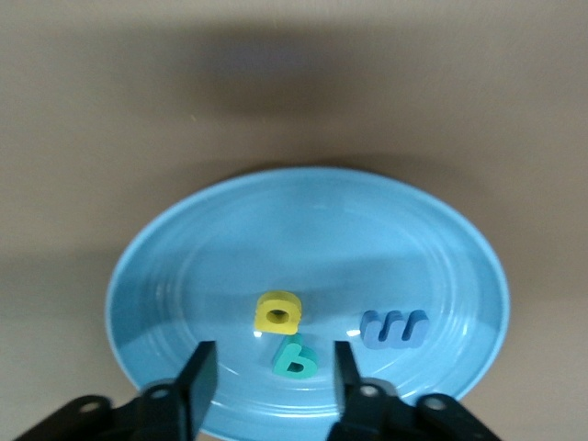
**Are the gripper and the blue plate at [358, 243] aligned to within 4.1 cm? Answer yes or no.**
no

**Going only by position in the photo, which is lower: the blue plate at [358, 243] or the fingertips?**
the fingertips

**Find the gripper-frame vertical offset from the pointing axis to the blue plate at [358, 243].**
up: 5.3 cm

